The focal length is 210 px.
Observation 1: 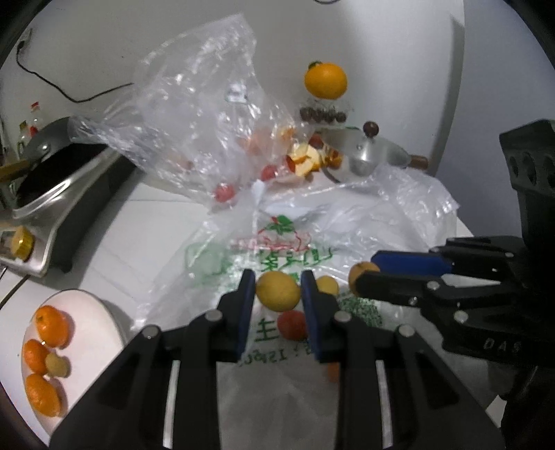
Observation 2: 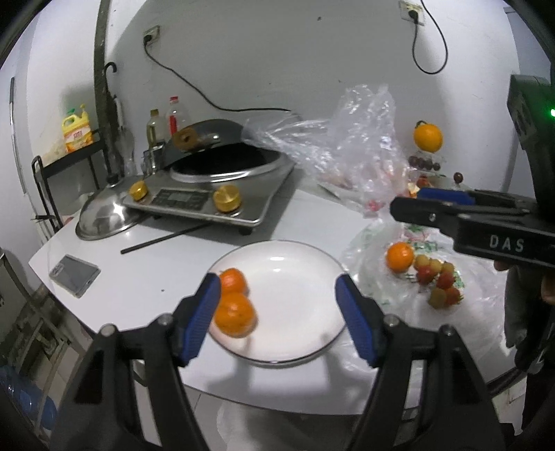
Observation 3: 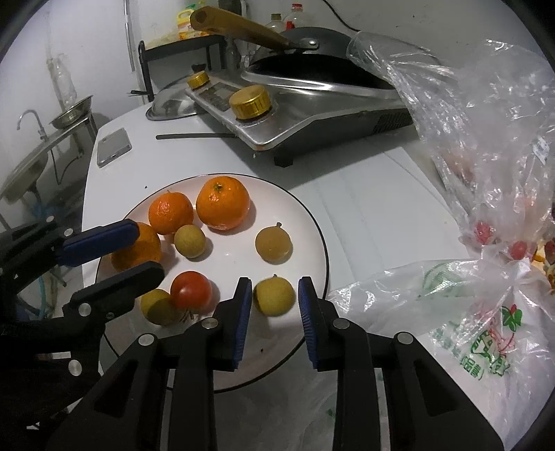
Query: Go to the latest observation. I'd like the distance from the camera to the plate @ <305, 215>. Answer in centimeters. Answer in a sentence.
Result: It's roughly 15.7 centimeters from the lens.
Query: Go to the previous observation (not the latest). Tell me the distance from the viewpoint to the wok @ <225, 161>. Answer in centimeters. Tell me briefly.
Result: 43.0 centimeters from the camera.
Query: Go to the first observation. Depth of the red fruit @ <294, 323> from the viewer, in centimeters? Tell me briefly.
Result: Looks like 15.0 centimeters.
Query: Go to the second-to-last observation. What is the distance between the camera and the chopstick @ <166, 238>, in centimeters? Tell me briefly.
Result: Maybe 36.8 centimeters.
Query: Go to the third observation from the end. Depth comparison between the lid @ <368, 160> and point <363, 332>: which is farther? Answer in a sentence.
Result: The more distant is the lid @ <368, 160>.
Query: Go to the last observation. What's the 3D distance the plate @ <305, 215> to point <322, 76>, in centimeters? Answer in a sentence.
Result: The distance is about 21.4 centimeters.
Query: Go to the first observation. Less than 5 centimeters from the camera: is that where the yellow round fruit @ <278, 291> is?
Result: No
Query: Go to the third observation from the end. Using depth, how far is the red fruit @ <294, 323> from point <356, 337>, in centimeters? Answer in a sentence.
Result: It comes to 9.5 centimeters.
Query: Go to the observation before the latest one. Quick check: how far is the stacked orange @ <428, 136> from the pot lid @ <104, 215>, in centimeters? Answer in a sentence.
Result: It comes to 91.0 centimeters.
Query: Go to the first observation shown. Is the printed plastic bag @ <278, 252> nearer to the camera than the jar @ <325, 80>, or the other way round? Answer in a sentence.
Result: The printed plastic bag is nearer the lens.
